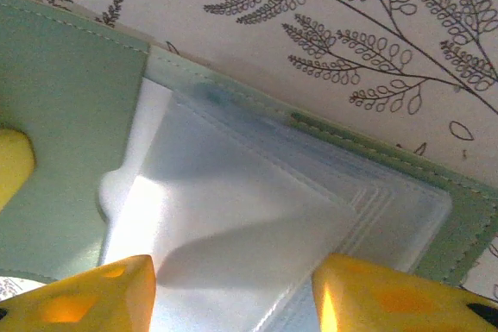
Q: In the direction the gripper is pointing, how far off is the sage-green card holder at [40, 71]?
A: 0.03 m
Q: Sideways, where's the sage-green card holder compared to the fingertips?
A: 0.06 m to the left
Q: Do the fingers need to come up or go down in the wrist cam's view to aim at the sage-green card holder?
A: Up
